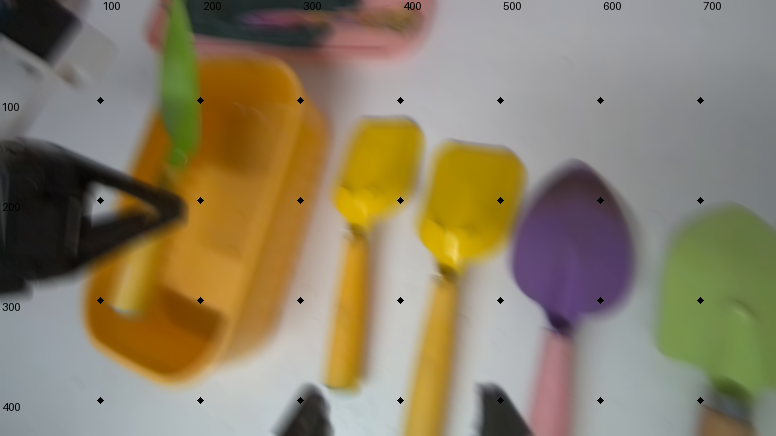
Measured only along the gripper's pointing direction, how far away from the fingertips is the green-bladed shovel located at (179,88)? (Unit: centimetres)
21.3 centimetres
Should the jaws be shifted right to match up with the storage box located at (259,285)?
no
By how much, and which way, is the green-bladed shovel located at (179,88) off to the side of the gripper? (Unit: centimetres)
left: 15.6 centimetres
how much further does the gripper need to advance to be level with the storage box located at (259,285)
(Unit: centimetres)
16.6 centimetres
